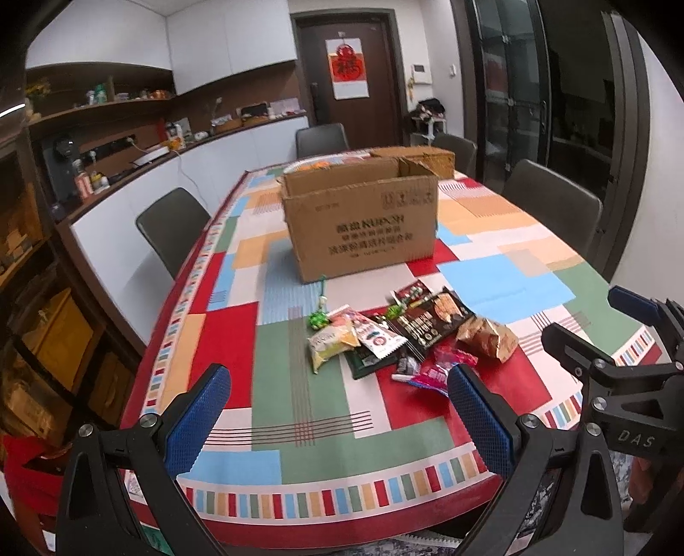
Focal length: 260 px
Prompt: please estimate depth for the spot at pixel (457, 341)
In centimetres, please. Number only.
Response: 29.9

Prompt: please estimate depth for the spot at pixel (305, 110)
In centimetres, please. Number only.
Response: 192.1

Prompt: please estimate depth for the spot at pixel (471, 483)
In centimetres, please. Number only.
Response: 17.3

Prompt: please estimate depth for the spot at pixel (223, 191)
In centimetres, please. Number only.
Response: 202.1

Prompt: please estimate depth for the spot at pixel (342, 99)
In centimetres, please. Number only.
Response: 207.4

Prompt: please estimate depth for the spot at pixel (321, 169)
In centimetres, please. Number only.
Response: 44.6

